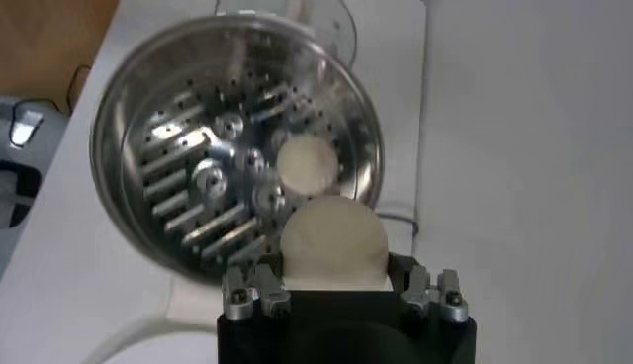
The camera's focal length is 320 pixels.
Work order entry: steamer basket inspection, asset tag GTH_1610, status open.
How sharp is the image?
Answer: Slightly blurry and soft.
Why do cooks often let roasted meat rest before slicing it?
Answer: Resting helps the meat hold on to its juices when it is cut.
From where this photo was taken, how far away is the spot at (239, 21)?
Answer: 37.3 cm
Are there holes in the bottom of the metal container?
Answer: Yes, there are.
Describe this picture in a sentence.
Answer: A gripper holds a pale, rounded object over a shiny metal steamer pot that has another pale, round object inside, on a white table.
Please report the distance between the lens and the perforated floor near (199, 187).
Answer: 38.4 cm
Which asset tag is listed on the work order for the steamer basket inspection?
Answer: The asset tag listed is GTH_1610.
